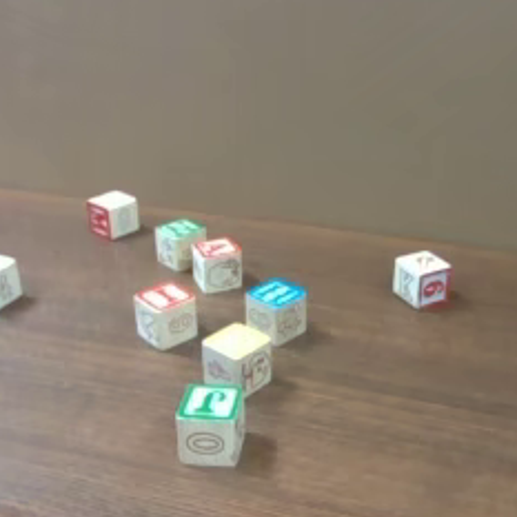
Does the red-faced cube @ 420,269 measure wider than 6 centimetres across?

No.

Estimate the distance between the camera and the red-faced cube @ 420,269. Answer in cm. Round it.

52

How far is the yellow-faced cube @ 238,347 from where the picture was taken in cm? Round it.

42

